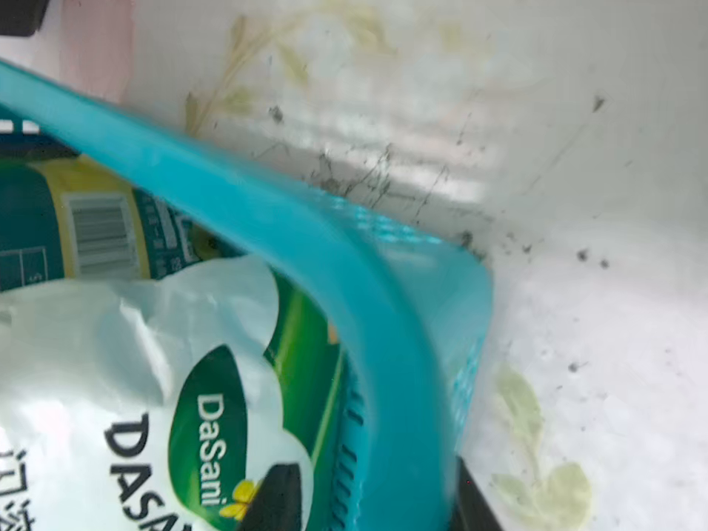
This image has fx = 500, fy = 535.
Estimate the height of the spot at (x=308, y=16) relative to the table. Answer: 0.0 cm
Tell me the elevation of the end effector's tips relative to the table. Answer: 9.1 cm
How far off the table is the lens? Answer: 15.8 cm
